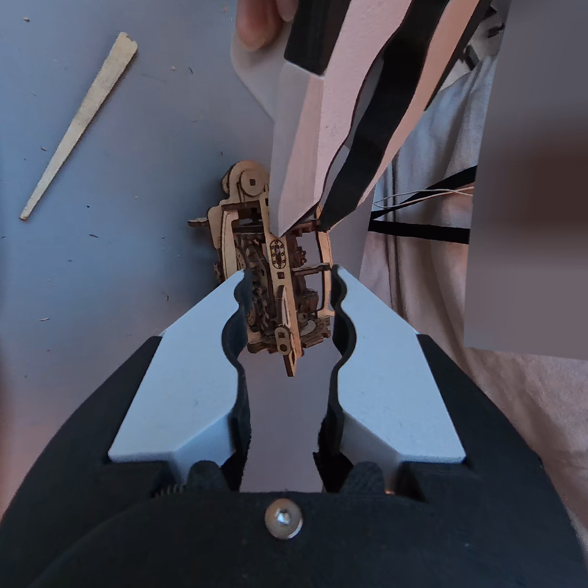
Give the depth of the spot at [390, 299] relative to the camera.
A) 0.35 meters
B) 0.09 meters
C) 0.05 meters
D) 0.18 meters

A) 0.35 meters

Looking at this photo, what's the depth of the spot at [173, 352]?
A) 0.09 meters
B) 0.15 meters
C) 0.05 meters

A) 0.09 meters

The spot at [548, 453] closer than 0.5 meters to the lens?
A) Yes
B) No

A) Yes

Tell me: the spot at [157, 244] or the spot at [220, 334], which is nearer the camera?
A) the spot at [220, 334]
B) the spot at [157, 244]

A) the spot at [220, 334]

Looking at this photo, is the spot at [260, 220] or the spot at [576, 388] farther from where the picture was taken?
A) the spot at [260, 220]
B) the spot at [576, 388]

B) the spot at [576, 388]

Work out how far the spot at [220, 334] is from the spot at [260, 220].
A) 0.08 meters
B) 0.18 meters

A) 0.08 meters

how far apart the spot at [157, 244] and the spot at [173, 352]
A) 0.08 meters
B) 0.16 meters
C) 0.24 meters
D) 0.11 meters

D) 0.11 meters

